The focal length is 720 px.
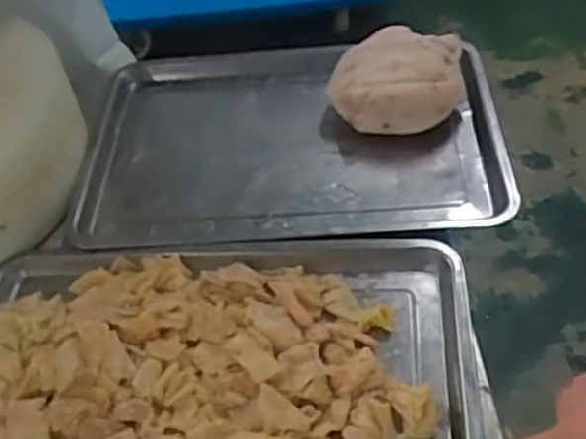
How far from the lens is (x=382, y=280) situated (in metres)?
0.707

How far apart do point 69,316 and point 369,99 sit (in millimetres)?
409

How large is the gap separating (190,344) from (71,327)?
0.367 ft

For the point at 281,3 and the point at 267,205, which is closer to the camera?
the point at 267,205

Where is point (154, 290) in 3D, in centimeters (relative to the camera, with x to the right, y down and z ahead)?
(-13.7, 7.1, 70.8)

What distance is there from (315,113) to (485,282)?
0.933 metres

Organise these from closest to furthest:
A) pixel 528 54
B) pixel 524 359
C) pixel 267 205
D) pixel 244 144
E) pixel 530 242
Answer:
pixel 267 205 < pixel 244 144 < pixel 524 359 < pixel 530 242 < pixel 528 54

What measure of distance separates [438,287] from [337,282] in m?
0.098

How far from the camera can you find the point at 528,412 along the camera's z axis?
143.9 cm

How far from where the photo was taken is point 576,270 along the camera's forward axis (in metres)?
1.704

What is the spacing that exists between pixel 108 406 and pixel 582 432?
15.86 inches

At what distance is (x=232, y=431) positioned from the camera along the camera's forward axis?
1.938ft

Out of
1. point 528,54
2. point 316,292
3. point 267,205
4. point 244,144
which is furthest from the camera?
point 528,54

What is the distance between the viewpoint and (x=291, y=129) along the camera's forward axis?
0.919 metres

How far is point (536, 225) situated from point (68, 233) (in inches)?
53.27

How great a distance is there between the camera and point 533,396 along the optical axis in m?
1.450

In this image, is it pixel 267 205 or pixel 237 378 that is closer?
pixel 237 378

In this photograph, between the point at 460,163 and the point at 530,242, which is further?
the point at 530,242

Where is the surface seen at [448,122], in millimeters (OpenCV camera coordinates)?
(184, -115, 849)

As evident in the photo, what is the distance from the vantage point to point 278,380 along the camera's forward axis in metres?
0.614

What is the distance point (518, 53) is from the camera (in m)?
2.489

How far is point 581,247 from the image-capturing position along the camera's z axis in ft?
5.727

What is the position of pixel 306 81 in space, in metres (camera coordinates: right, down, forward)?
(0.019, -0.187, 0.968)
